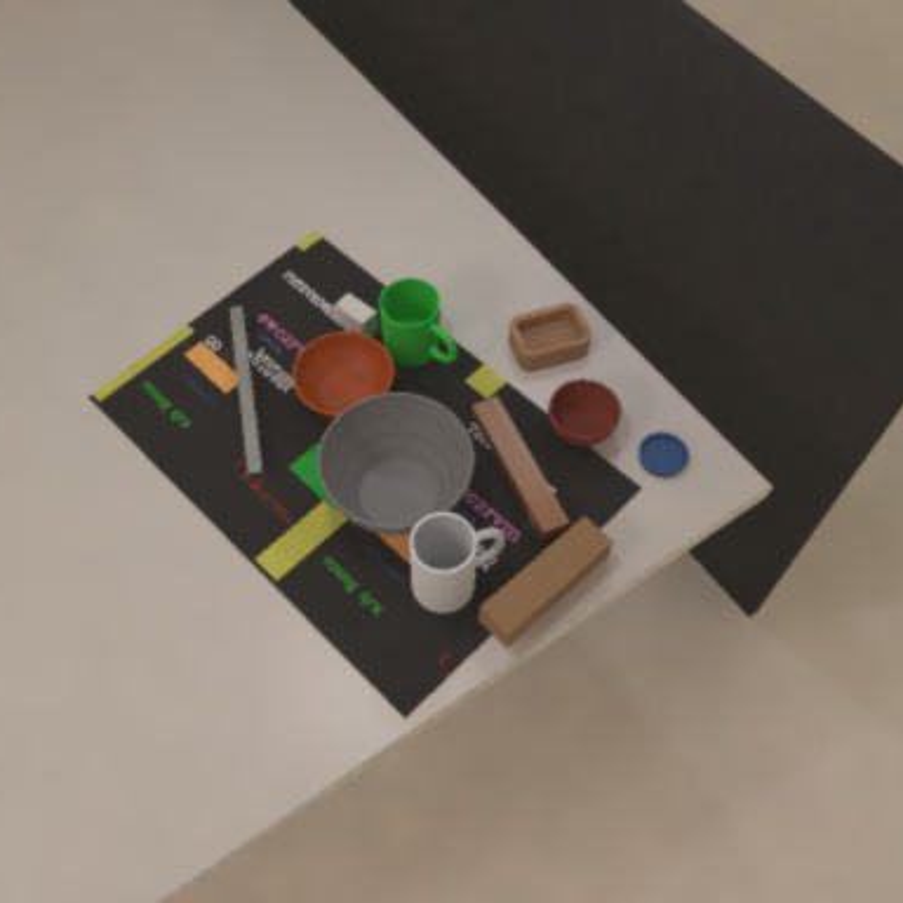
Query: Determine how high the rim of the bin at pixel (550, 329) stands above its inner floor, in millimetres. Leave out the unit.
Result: 24
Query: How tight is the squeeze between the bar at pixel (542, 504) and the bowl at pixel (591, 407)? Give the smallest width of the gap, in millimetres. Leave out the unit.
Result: 38
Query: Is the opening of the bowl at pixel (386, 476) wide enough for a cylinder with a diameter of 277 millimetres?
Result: no
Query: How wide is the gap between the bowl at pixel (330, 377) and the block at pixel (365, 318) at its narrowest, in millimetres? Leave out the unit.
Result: 21
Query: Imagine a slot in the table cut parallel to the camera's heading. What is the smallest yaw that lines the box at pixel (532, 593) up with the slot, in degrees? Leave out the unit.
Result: 46
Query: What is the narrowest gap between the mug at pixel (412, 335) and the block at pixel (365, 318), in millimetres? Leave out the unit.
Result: 13
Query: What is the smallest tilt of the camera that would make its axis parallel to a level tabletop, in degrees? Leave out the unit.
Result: 60
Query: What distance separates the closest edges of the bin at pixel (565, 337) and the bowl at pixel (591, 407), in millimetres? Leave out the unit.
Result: 55
